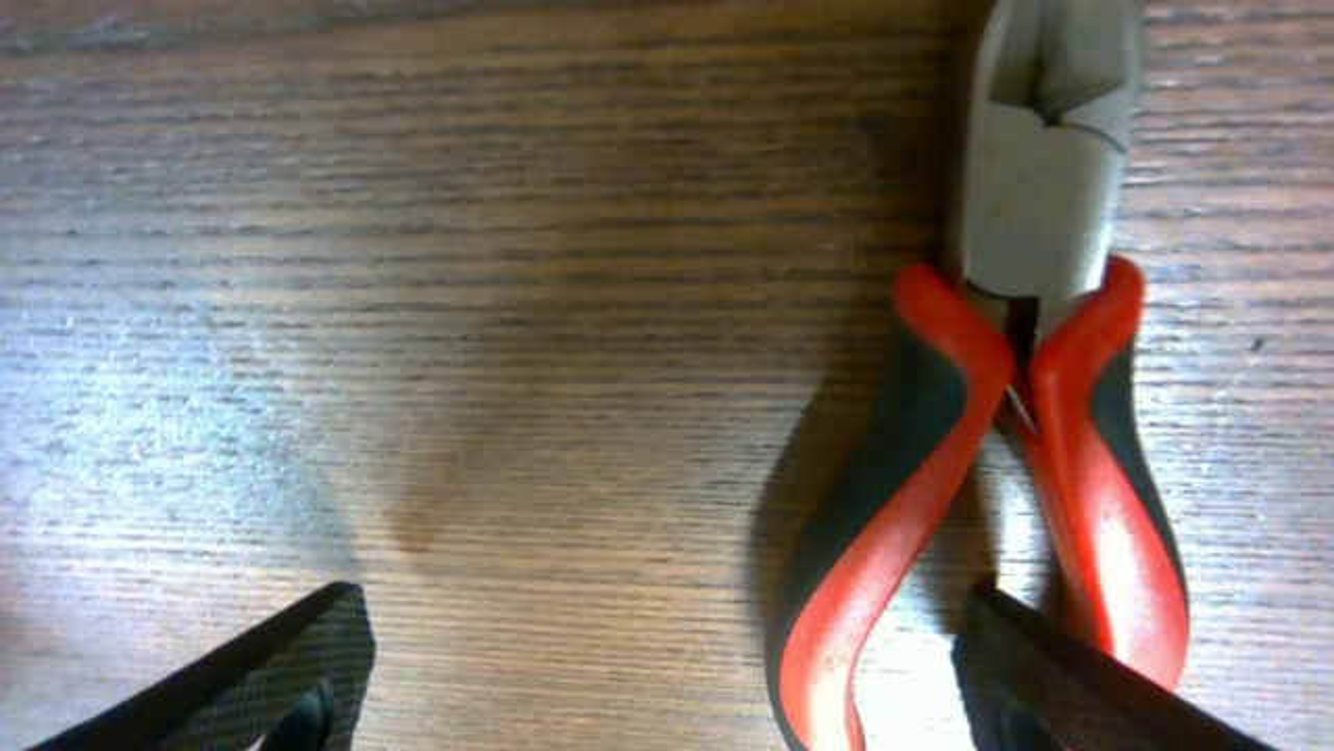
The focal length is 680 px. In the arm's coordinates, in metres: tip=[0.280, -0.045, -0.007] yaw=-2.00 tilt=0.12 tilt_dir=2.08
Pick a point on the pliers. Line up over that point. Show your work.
Pliers: at (1057, 53)
Where the gripper would land: (662, 590)
Gap right in the picture: about 0.031 m
Gap up in the picture: about 0.074 m
Picture right, in the arm's axes = (cos(yaw), sin(yaw)) = (cos(-2.00), sin(-2.00)) = (-0.416, -0.909)
Picture up, in the arm's axes = (-sin(yaw), cos(yaw)) = (0.909, -0.416)
Move = gap right * picture right + gap up * picture up = 0.031 * (-0.416, -0.909) + 0.074 * (0.909, -0.416) = (0.054, -0.059) m
Target = tip + move = (0.280, -0.045) + (0.054, -0.059) = (0.334, -0.104) m
Length of the move = sqrt(0.054^2 + (-0.059)^2) = 0.080 m
Lined up already (within 0.02 m)? 0.080 >= 0.02, so no
